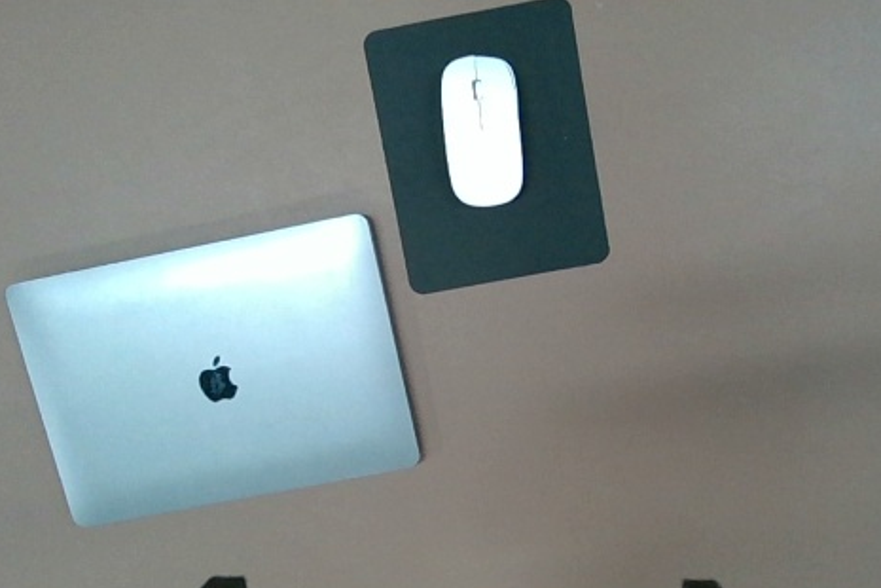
Q1. With x increasing toward the image's left edge, which of the laptop or the mouse has the larger x?
A1. The laptop.

Q2. Between the laptop and the mouse, which has the larger pixel column number, counting from the image's left edge: the mouse or the laptop?
A2. The mouse.

Q3. Taking image rows numbered from the top, is the row of the mouse minus the row of the laptop positive or negative?
A3. Negative.

Q4. In a smallest-to-largest lineup, would putting the laptop after the mouse be a mistake?
A4. No.

Q5. Pulling a blind down over this picture from the top, which disappears first: the laptop or the mouse?
A5. The mouse.

Q6. Which one would be too big for the other's tight-fitting case, the laptop or the mouse?
A6. The laptop.

